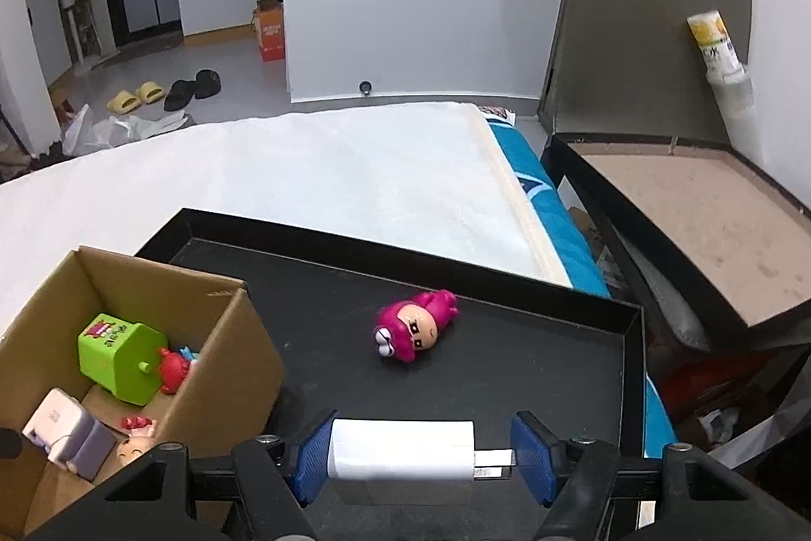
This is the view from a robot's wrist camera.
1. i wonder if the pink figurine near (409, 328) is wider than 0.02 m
Yep
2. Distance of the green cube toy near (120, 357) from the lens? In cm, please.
That's 23.2 cm.
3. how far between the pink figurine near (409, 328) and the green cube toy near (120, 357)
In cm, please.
Estimated: 19.3 cm.
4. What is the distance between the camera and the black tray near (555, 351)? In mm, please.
Looks like 323 mm.
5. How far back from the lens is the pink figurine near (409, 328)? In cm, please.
The depth is 29.5 cm.
